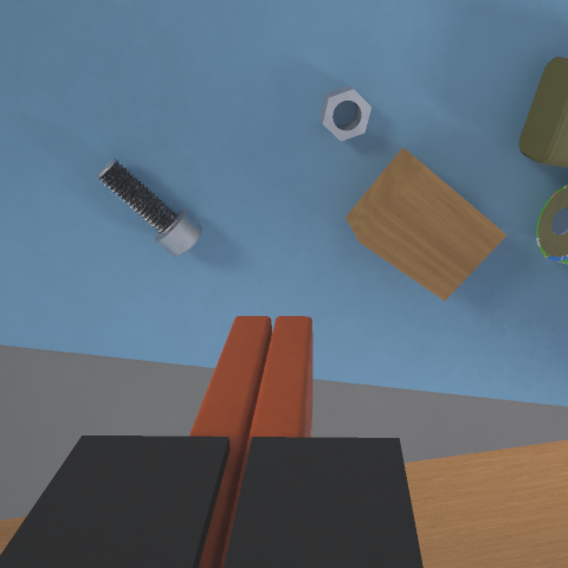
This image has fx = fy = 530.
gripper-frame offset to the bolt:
2 inches left; 0 inches up; 4 inches forward
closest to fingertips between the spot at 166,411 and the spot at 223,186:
The spot at 223,186
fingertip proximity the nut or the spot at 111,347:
The nut
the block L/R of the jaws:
Right
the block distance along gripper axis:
4 inches
